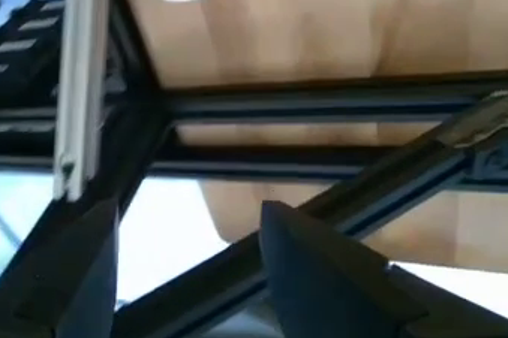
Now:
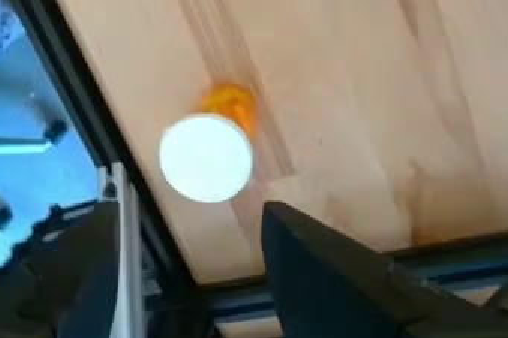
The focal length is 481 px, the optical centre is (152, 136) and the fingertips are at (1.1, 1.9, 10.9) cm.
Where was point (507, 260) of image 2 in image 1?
[461, 99]
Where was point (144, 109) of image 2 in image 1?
out of view
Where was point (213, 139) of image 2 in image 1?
out of view
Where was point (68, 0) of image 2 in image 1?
out of view
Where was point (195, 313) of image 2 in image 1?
[153, 111]
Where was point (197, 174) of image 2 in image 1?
out of view
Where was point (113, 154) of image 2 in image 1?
out of view
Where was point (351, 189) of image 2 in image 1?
[330, 9]
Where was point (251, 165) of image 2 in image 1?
out of view
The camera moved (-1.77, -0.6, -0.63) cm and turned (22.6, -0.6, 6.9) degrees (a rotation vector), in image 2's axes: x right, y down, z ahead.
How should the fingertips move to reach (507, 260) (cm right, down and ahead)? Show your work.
Match in image 1: (461, 99)
Lens distortion: small, but the shift is too small to rely on once the turn is undone
Estimated depth ~ 25.5 cm
Right of the camera ~ 19.1 cm
Down from the camera ~ 6.7 cm
Offset = (right, down, depth) - fingertips = (19.1, 6.7, 25.5) - (1.1, 1.9, 10.9) = (18.0, 4.8, 14.6) cm
Between the fingers? no
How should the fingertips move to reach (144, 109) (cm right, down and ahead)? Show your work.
Match in image 1: out of view, so can't triangulate
Estimated depth ~ 30.0 cm
Right of the camera = (x - centre x) * depth / focal length = (144 - 152) * 30.0 / 481 = -0.5 cm
Down from the camera = (y - centre y) * depth / focal length = (109 - 136) * 30.0 / 481 = -1.7 cm
Offset = (right, down, depth) - fingertips = (-0.5, -1.7, 30.0) - (1.1, 1.9, 10.9) = (-1.6, -3.6, 19.1) cm
Between the fingers? no
